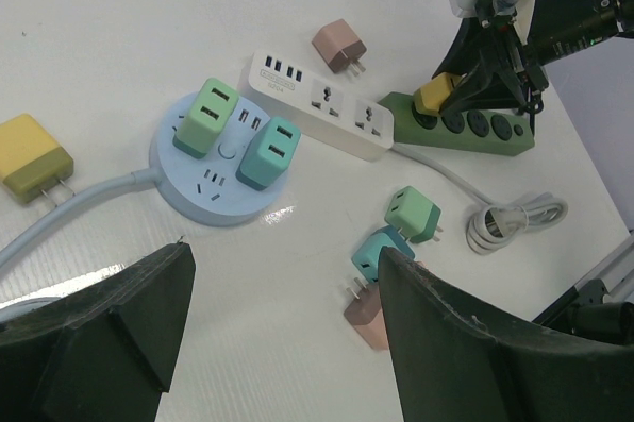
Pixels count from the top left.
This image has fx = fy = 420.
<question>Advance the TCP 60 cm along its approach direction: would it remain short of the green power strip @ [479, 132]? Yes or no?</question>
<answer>no</answer>
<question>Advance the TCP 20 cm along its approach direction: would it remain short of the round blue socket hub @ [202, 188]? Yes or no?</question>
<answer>no</answer>
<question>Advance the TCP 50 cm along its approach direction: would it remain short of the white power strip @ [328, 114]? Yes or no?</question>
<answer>no</answer>
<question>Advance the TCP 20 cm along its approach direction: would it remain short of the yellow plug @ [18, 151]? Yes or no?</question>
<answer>no</answer>
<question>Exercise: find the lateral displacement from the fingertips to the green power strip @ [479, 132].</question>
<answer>right by 8.5 in</answer>
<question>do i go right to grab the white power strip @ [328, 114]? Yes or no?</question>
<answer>yes</answer>
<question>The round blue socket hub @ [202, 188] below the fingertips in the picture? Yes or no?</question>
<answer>no</answer>
